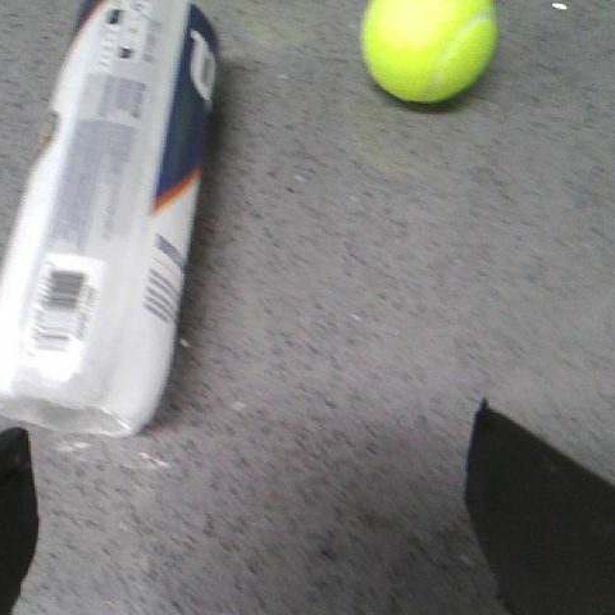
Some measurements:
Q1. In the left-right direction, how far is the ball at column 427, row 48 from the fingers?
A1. 8.7 centimeters to the right.

